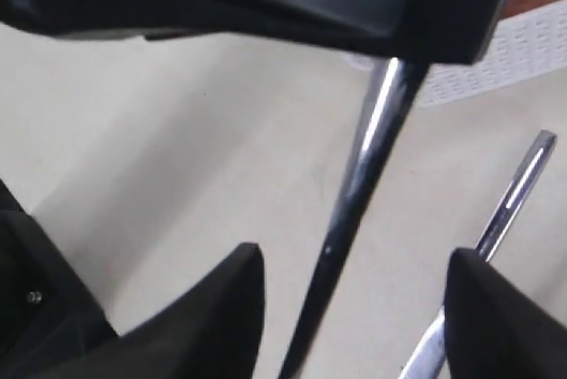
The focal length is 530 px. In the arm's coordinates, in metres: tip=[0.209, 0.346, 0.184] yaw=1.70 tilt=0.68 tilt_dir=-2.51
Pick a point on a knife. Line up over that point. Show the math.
Knife: at (504, 216)
Spot straight below the gripper: (463, 286)
Error right in the picture ≈ 0.023 m
Error up in the picture ≈ 0.038 m
Picture right, in the arm's axes = (cos(yaw), sin(yaw)) = (cos(1.70), sin(1.70)) = (-0.129, 0.992)
Picture up, in the arm's axes = (-sin(yaw), cos(yaw)) = (-0.992, -0.129)
Move = error right * picture right + error up * picture up = 0.023 * (-0.129, 0.992) + 0.038 * (-0.992, -0.129) = (-0.041, 0.018) m
Target = tip + move = (0.209, 0.346) + (-0.041, 0.018) = (0.168, 0.364) m
Length of the move = sqrt((-0.041)^2 + 0.018^2) = 0.045 m
Already lined up (within 0.02 m)? 0.045 >= 0.02, so no
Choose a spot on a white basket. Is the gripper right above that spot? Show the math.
White basket: at (557, 33)
Spot straight below the gripper: (463, 286)
Error right in the picture ≈ 0.056 m
Error up in the picture ≈ 0.122 m
Picture right, in the arm's axes = (cos(yaw), sin(yaw)) = (cos(1.70), sin(1.70)) = (-0.129, 0.992)
Picture up, in the arm's axes = (-sin(yaw), cos(yaw)) = (-0.992, -0.129)
Move = error right * picture right + error up * picture up = 0.056 * (-0.129, 0.992) + 0.122 * (-0.992, -0.129) = (-0.128, 0.040) m
Target = tip + move = (0.209, 0.346) + (-0.128, 0.040) = (0.081, 0.386) m
Length of the move = sqrt((-0.128)^2 + 0.040^2) = 0.134 m
Lined up (within 0.02 m)? 0.134 >= 0.02, so no
